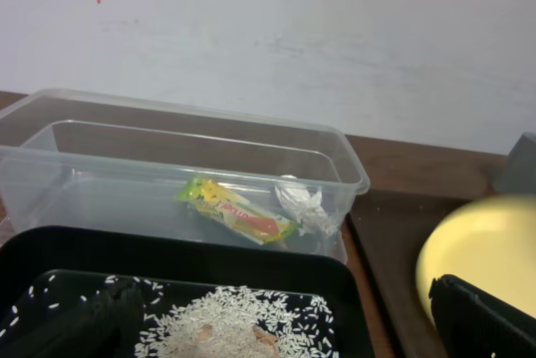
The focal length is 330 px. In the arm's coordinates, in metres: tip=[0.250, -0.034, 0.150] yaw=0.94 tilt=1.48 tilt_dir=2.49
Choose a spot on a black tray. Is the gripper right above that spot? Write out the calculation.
Black tray: pixel (48, 248)
Going straight down, the gripper lands: below the image
Gap right in the image: about -0.164 m
Gap up in the image: about 0.125 m
Image right, in the arm's axes = (cos(yaw), sin(yaw)) = (cos(0.94), sin(0.94)) = (0.590, 0.808)
Image up, in the arm's axes = (-sin(yaw), cos(yaw)) = (-0.808, 0.590)
Move = gap right * image right + gap up * image up = -0.164 * (0.590, 0.808) + 0.125 * (-0.808, 0.590) = (-0.198, -0.059) m
New position = tip + move = (0.250, -0.034) + (-0.198, -0.059) = (0.052, -0.093) m
Distance to move = sqrt((-0.198)^2 + (-0.059)^2) = 0.207 m
Lined up (within 0.02 m)? 0.207 >= 0.02, so no
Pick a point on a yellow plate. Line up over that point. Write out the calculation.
Yellow plate: pixel (515, 243)
Going straight down, the gripper lands: below the image
Gap right in the image: about 0.273 m
Gap up in the image: about 0.193 m
Image right, in the arm's axes = (cos(yaw), sin(yaw)) = (cos(0.94), sin(0.94)) = (0.590, 0.808)
Image up, in the arm's axes = (-sin(yaw), cos(yaw)) = (-0.808, 0.590)
Move = gap right * image right + gap up * image up = 0.273 * (0.590, 0.808) + 0.193 * (-0.808, 0.590) = (0.005, 0.334) m
New position = tip + move = (0.250, -0.034) + (0.005, 0.334) = (0.255, 0.300) m
Distance to move = sqrt(0.005^2 + 0.334^2) = 0.334 m
Already lined up (within 0.02 m)? 0.334 >= 0.02, so no
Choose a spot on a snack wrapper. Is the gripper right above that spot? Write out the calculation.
Snack wrapper: pixel (220, 204)
Going straight down, the gripper lands: below the image
Gap right in the image: about -0.036 m
Gap up in the image: about 0.156 m
Image right, in the arm's axes = (cos(yaw), sin(yaw)) = (cos(0.94), sin(0.94)) = (0.590, 0.808)
Image up, in the arm's axes = (-sin(yaw), cos(yaw)) = (-0.808, 0.590)
Move = gap right * image right + gap up * image up = -0.036 * (0.590, 0.808) + 0.156 * (-0.808, 0.590) = (-0.147, 0.063) m
New position = tip + move = (0.250, -0.034) + (-0.147, 0.063) = (0.103, 0.029) m
Distance to move = sqrt((-0.147)^2 + 0.063^2) = 0.160 m
Lined up (within 0.02 m)? 0.160 >= 0.02, so no
